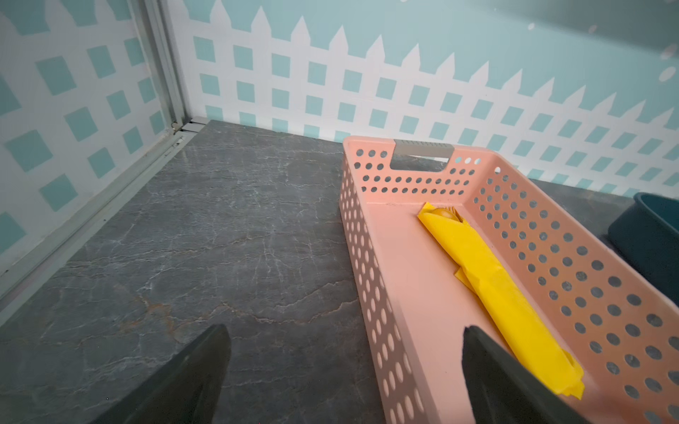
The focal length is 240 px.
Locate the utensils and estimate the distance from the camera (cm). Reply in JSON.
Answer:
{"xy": [446, 213], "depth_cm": 29.3}

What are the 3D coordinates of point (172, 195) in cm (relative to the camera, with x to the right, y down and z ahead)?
(-19.4, -1.0, 26.9)

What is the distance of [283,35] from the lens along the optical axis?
1.204 ft

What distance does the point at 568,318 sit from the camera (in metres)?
0.223

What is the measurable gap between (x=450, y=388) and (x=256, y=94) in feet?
1.504

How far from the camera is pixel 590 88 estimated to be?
1.335ft

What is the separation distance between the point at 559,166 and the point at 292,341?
0.615m

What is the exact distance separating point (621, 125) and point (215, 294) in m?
0.709

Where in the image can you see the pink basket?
(367,257)

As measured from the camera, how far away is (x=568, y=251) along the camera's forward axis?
229 mm

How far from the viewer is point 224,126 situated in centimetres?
39.7

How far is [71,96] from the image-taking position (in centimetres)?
26.4

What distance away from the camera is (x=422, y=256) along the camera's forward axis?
26.7 cm

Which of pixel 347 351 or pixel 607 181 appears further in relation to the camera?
pixel 607 181

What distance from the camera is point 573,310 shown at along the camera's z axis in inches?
8.63

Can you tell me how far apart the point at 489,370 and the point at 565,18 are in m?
0.501

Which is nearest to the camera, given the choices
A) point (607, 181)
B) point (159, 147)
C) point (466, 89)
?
point (159, 147)

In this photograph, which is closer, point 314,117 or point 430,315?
point 430,315

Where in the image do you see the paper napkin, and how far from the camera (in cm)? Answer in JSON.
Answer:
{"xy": [496, 290], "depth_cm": 22.3}

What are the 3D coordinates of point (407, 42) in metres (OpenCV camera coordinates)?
(0.101, -0.239, 0.372)
